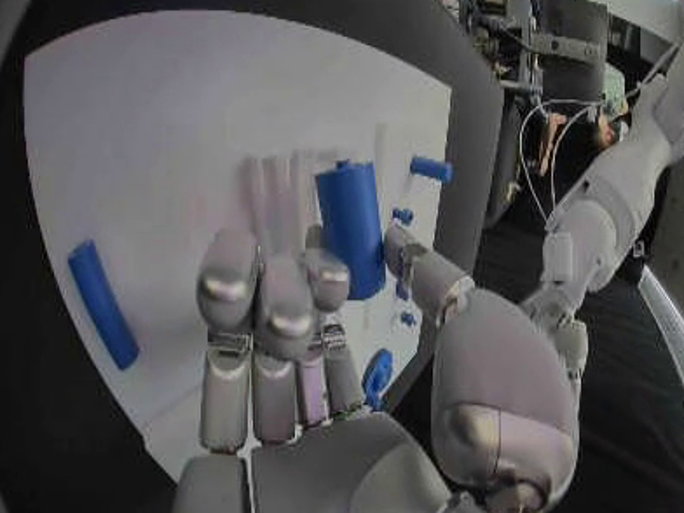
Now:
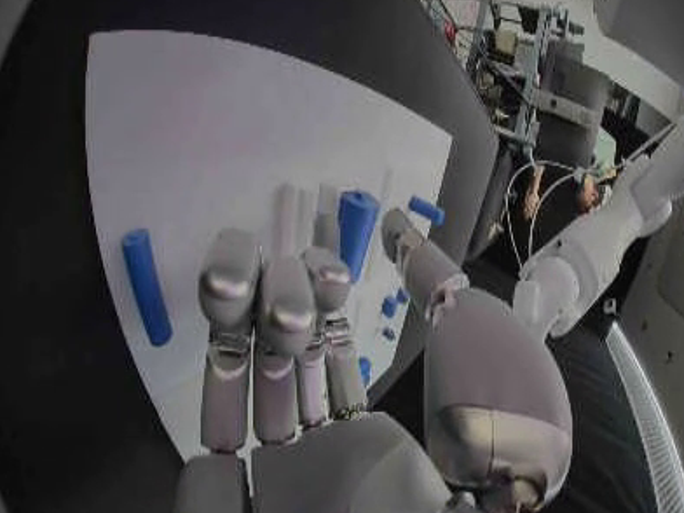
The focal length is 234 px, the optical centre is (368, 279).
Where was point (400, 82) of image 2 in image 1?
[377, 26]
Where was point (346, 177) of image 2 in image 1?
[328, 139]
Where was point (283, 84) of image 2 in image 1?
[229, 46]
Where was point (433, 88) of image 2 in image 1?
[419, 31]
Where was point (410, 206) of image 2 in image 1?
[412, 168]
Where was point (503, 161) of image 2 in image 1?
[511, 114]
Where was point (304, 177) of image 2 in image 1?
[273, 147]
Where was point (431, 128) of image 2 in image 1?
[425, 78]
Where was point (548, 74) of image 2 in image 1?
[544, 15]
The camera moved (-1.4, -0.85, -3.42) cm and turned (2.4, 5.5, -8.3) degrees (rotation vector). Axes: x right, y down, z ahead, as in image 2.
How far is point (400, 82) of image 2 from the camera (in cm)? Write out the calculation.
Same point in image 1: (377, 26)
Lens distortion: too large to triangulate
Estimated depth ≈ 19.3 cm
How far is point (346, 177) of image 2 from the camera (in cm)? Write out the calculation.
Same point in image 1: (328, 139)
Lens distortion: too large to triangulate
Estimated depth ≈ 18.7 cm
